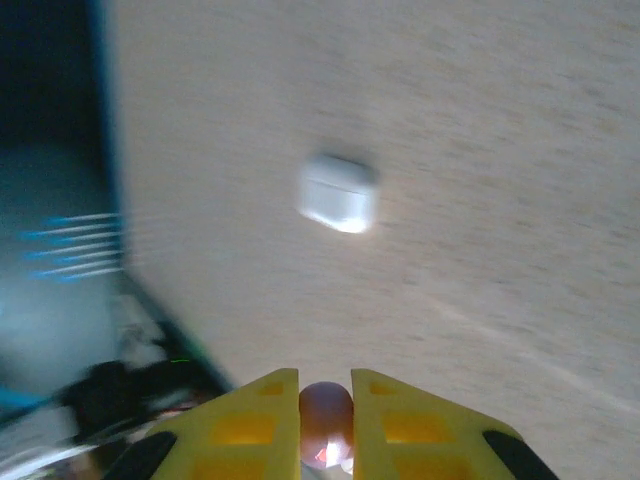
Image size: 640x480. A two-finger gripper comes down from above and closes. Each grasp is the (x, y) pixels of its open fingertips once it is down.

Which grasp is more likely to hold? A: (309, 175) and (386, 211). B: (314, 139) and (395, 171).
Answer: A

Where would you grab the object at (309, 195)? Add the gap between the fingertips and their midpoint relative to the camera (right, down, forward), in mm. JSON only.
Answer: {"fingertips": [[340, 244], [354, 136]], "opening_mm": 74, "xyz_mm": [17, -34, 261]}

